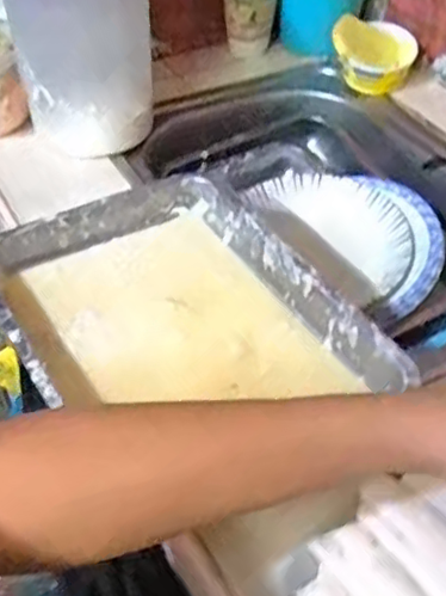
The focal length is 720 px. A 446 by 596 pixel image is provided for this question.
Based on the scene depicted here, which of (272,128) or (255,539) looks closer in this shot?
(255,539)

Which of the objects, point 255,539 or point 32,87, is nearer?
point 255,539

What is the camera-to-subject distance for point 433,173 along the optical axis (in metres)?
0.896

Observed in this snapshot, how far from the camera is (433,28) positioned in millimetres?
1002

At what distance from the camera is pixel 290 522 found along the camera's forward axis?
485 mm

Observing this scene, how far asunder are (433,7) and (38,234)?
0.640 m

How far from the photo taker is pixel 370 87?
98.8cm

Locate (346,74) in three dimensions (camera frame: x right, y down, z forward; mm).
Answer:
(165, -297, 994)

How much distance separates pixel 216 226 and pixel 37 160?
28.9 cm

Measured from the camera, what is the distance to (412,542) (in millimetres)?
442

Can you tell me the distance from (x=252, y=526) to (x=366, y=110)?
26.23 inches

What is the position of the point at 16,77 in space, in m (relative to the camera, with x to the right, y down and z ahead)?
(-0.246, -0.260, 0.868)

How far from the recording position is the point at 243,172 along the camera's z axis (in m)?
0.946

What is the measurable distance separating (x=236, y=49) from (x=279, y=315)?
0.565 metres

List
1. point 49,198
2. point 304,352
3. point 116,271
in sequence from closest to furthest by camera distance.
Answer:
point 304,352 → point 116,271 → point 49,198

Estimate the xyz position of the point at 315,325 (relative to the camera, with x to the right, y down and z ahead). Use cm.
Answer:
(8.1, 2.5, 63.5)

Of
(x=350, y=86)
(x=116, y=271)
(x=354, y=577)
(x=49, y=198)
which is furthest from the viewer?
(x=350, y=86)

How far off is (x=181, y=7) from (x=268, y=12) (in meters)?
0.122

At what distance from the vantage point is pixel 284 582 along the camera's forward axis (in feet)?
1.508

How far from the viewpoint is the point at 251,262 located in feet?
2.324

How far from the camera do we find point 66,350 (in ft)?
2.049

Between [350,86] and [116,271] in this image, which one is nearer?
[116,271]

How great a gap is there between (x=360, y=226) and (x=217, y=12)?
1.477 ft
